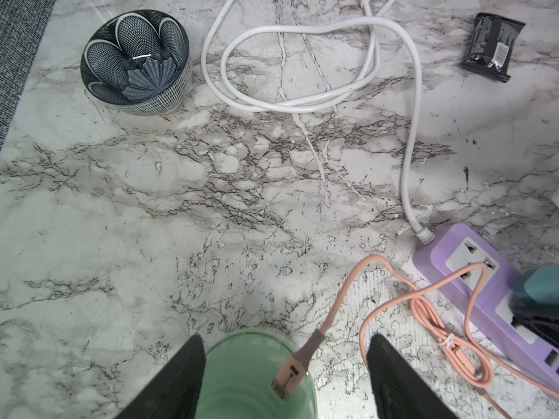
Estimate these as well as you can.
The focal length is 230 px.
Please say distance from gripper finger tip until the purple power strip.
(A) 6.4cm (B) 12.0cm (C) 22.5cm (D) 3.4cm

C

